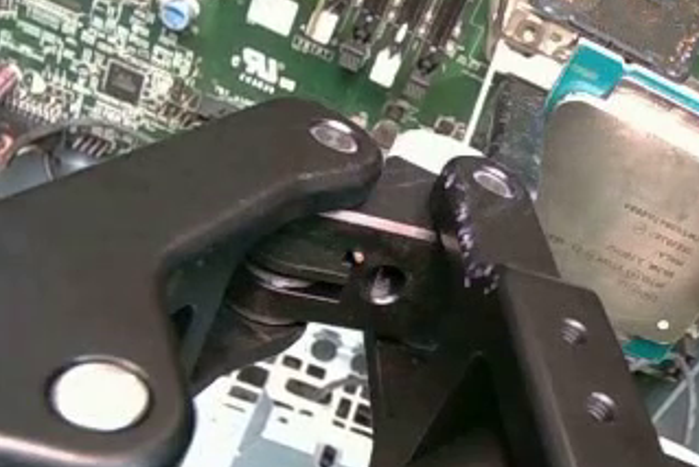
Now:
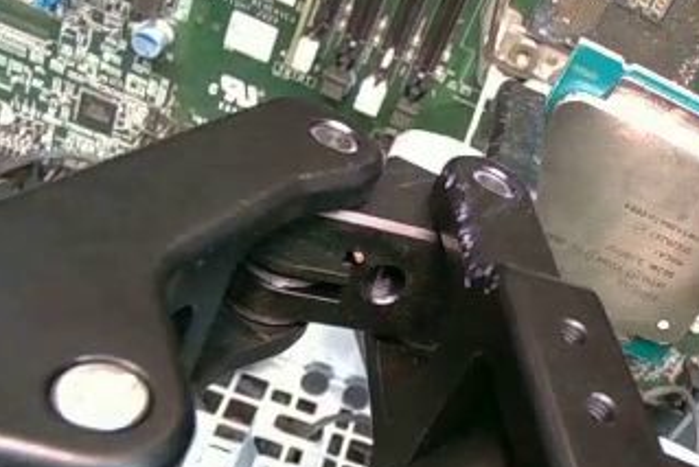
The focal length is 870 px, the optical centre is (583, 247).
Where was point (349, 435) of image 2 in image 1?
[357, 399]
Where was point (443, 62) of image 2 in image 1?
[454, 37]
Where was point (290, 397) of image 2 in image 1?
[300, 363]
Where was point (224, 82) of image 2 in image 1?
[246, 54]
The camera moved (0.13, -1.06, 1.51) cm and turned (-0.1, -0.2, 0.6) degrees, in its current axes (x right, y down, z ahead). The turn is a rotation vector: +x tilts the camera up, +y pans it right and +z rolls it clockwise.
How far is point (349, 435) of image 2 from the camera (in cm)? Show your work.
Match in image 1: (357, 399)
Lens distortion: small
Corrected for the turn = (357, 399) rotated by (0.1, 0.2, -0.6) degrees = (362, 400)
Disparity in y = 400 − 435 = -35 px
Pixels from centre = 400 − 247 = 153 px
Depth = (focal length × move down − pixels from centre × move ahead) / disparity = (870 × (-1.06) − 153 × 1.51) / (-35) = (-922.2 − 231.03) / (-35) = -1153.23 / (-35) = 32.9 cm
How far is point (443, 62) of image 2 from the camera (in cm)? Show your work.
Match in image 1: (454, 37)
Lens distortion: small
Corrected for the turn = (454, 37) rotated by (0.1, 0.2, -0.6) degrees = (455, 37)
Disparity in y = 37 − 62 = -25 px
Pixels from centre = 37 − 247 = -210 px
Depth = (focal length × move down − pixels from centre × move ahead) / disparity = (870 × (-1.06) − (-210) × 1.51) / (-25) = (-922.2 − (-317.1)) / (-25) = -605.1 / (-25) = 24.2 cm
